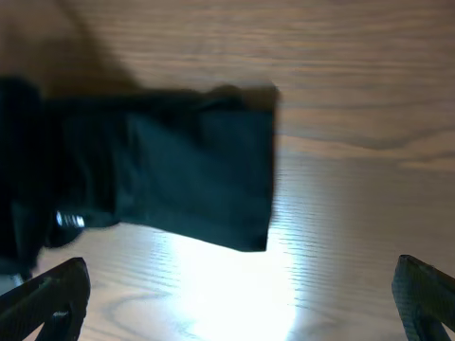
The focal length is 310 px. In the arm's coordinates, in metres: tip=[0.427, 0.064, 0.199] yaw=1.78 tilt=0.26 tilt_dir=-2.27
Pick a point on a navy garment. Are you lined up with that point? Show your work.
Navy garment: pixel (154, 159)
Spot straight below the gripper: (274, 157)
Error right in the image ≈ -0.116 m
Error up in the image ≈ -0.004 m
Image right, in the arm's axes = (cos(yaw), sin(yaw)) = (cos(1.78), sin(1.78)) = (-0.208, 0.978)
Image up, in the arm's axes = (-sin(yaw), cos(yaw)) = (-0.978, -0.208)
Move = error right × image right + error up × image up = -0.116 × (-0.208, 0.978) + (-0.004) × (-0.978, -0.208) = (0.028, -0.113) m
New position = tip + move = (0.427, 0.064) + (0.028, -0.113) = (0.455, -0.049) m
Distance to move = √(0.028² + (-0.113)²) = 0.116 m
Lined up (within 0.02 m)? 0.116 ≥ 0.02, so no
